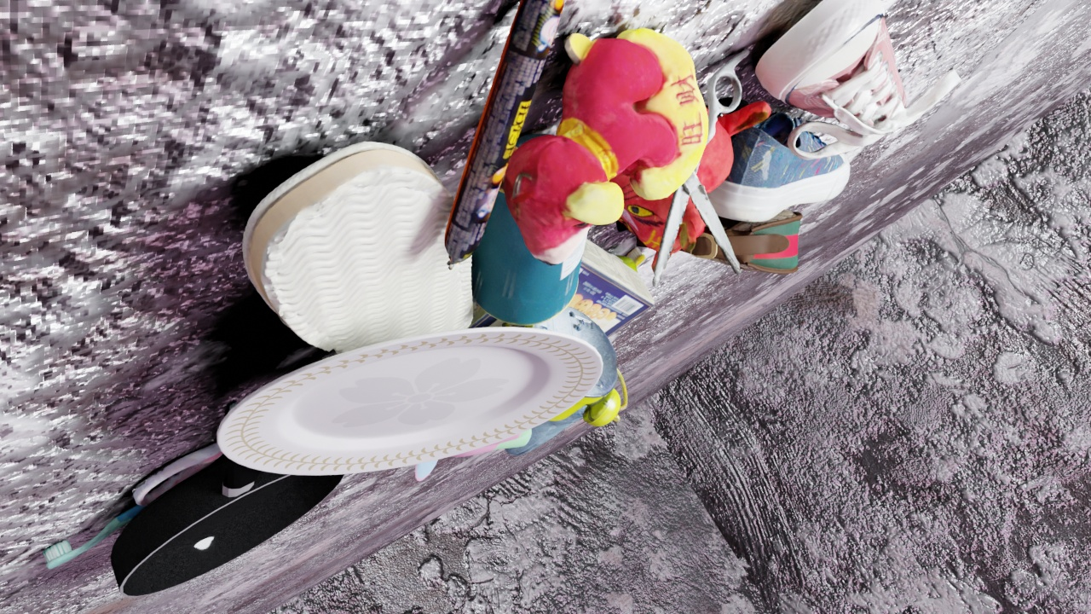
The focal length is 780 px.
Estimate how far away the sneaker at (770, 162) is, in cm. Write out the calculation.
Edges: (710, 192), (841, 192)
Actual size across the line of sight ≈ 11.7 cm
Size in the image = 841 - 710 = 131 px
Depth = focal length · actual size / size in the image = 780 · 11.7 / 131 = 69.7 cm
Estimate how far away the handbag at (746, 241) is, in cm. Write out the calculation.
Edges: (681, 250), (798, 259)
Actual size across the line of sight ≈ 10.9 cm
Size in the image = √((798 - 681)² + (259 - 250)²) = 117 px
Depth = focal length · actual size / size in the image = 780 · 10.9 / 117 = 72.7 cm
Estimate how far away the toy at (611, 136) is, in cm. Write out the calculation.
Edges: (570, 35), (568, 257)
Actual size across the line of sight ≈ 11.3 cm
Size in the image = √((570 - 568)² + (257 - 35)²) = 222 px
Depth = focal length · actual size / size in the image = 780 · 11.3 / 222 = 39.7 cm
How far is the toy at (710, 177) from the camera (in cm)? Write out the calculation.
Edges: (624, 197), (771, 112)
Actual size across the line of sight ≈ 11.7 cm
Size in the image = √((771 - 624)² + (197 - 112)²) = 170 px
Depth = focal length · actual size / size in the image = 780 · 11.7 / 170 = 53.7 cm
